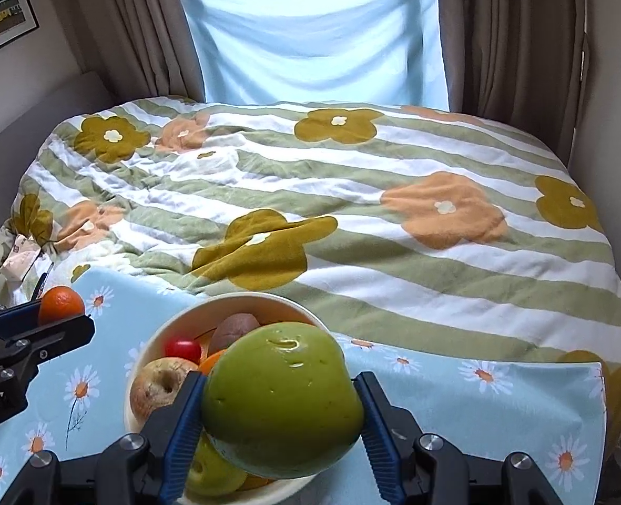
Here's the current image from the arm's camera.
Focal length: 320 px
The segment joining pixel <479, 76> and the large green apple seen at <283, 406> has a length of 1346 mm.
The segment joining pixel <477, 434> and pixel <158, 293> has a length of 377 mm.
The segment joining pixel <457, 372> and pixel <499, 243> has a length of 421 mm.
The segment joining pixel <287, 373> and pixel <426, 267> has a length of 529 mm.
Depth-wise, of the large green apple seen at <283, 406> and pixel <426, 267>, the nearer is the large green apple seen at <283, 406>.
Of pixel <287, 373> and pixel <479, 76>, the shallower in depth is pixel <287, 373>.
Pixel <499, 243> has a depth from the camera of 581 mm.
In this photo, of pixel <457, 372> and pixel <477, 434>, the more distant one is pixel <457, 372>.
